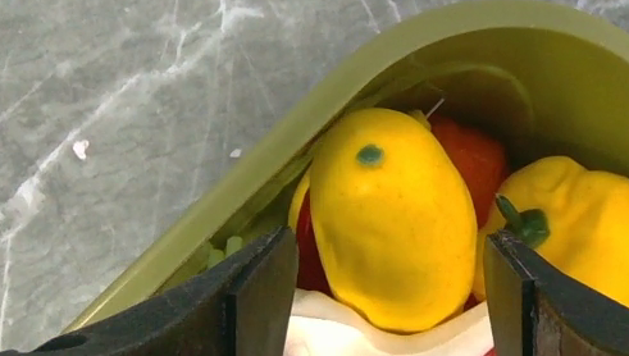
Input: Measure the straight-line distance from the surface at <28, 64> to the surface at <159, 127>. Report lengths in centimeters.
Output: It's about 6.9 centimeters.
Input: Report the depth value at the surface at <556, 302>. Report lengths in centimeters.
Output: It's roughly 8.2 centimeters from the lens.
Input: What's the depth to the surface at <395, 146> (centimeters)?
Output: About 15.7 centimeters from the camera.
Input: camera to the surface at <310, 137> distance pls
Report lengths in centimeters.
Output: Its depth is about 14.5 centimeters.
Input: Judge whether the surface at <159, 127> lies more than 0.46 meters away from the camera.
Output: No
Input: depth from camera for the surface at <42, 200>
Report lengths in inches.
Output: 12.0 inches.
